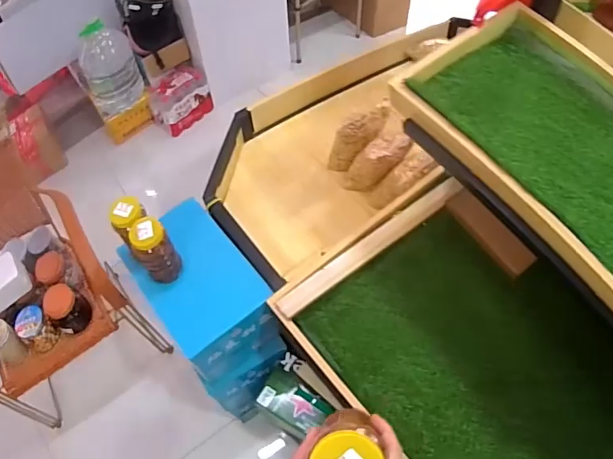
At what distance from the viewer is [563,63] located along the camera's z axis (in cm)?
75.2

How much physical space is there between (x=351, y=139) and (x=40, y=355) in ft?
3.377

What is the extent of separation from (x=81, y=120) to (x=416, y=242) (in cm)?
200.4

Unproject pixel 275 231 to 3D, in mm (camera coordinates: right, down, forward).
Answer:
(-77, 3, 1211)

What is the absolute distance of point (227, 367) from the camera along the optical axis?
1.164 metres

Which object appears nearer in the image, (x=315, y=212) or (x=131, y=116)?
(x=315, y=212)

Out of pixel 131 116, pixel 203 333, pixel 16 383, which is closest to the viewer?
pixel 203 333

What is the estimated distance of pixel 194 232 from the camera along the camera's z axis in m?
1.170

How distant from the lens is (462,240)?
1067 mm

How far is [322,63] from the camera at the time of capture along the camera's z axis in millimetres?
2620

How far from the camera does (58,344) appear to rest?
125.6 cm

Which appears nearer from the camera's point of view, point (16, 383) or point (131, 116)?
point (16, 383)

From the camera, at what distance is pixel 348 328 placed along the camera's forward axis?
103.0 centimetres

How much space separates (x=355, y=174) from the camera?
1.275 metres

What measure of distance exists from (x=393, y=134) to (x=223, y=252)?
1.641 feet

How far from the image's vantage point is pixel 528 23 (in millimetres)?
779

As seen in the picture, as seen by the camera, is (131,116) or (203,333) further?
(131,116)

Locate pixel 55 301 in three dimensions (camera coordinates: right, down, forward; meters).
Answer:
(-0.686, 0.169, 1.214)

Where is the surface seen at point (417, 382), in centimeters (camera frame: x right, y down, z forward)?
(22.4, 30.8, 95.1)

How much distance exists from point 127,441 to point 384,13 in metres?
2.484

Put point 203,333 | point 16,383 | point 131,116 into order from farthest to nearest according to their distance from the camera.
point 131,116 > point 16,383 > point 203,333

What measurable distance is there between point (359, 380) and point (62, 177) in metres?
1.727

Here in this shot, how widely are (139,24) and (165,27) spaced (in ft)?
0.416
